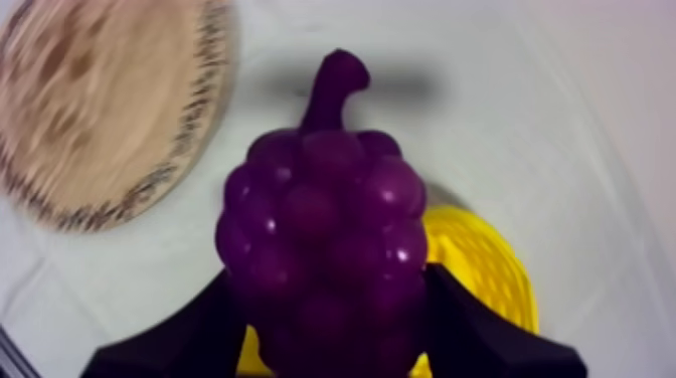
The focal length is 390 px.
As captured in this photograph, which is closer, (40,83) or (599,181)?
(40,83)

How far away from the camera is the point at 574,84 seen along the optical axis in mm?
362

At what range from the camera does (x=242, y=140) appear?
327mm

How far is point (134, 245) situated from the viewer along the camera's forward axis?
0.319 metres

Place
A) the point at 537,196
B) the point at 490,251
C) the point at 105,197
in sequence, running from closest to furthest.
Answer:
the point at 490,251, the point at 105,197, the point at 537,196

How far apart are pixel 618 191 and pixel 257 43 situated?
0.416 metres

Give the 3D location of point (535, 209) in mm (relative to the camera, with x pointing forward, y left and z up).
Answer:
(362, -188, -19)

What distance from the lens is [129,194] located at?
308 mm

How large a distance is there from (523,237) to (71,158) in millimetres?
450

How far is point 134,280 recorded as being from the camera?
0.320 metres

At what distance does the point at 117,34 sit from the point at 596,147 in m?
0.509

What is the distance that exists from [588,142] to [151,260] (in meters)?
0.460

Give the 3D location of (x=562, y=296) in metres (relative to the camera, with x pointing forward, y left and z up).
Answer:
(0.371, -0.234, -0.116)

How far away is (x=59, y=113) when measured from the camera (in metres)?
0.303

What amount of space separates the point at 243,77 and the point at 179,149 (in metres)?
0.084

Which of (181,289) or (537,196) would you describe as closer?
(181,289)

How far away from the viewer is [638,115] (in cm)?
37.2

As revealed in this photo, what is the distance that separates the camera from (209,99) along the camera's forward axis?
311 millimetres

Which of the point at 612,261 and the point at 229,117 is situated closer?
the point at 229,117

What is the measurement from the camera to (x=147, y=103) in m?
0.311

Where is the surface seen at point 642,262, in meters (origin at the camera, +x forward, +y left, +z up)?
(0.381, -0.365, -0.090)

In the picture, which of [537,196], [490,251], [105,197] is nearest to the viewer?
[490,251]

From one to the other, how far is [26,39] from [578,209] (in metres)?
0.624
